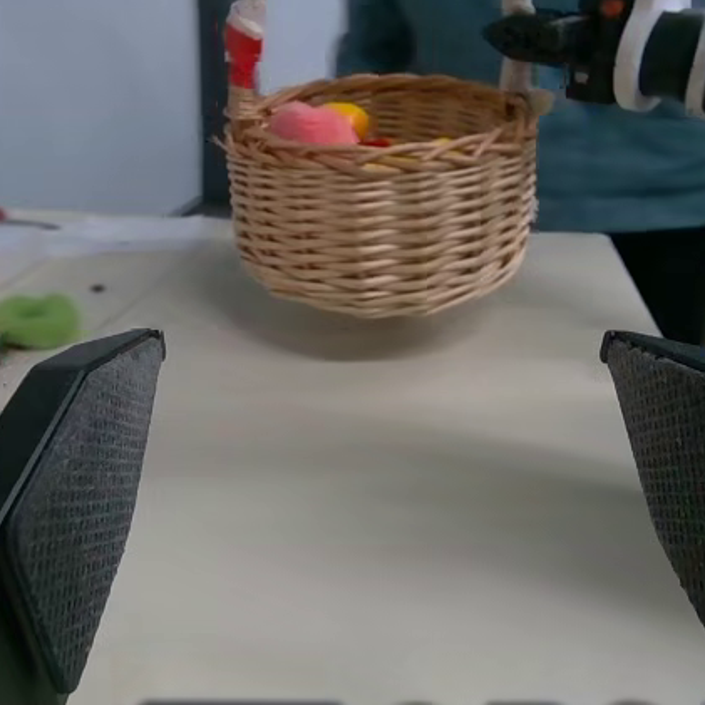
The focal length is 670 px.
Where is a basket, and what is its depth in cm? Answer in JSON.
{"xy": [409, 228], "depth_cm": 36.6}
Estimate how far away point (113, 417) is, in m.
0.081
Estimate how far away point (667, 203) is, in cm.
69.4
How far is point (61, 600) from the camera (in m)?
0.067
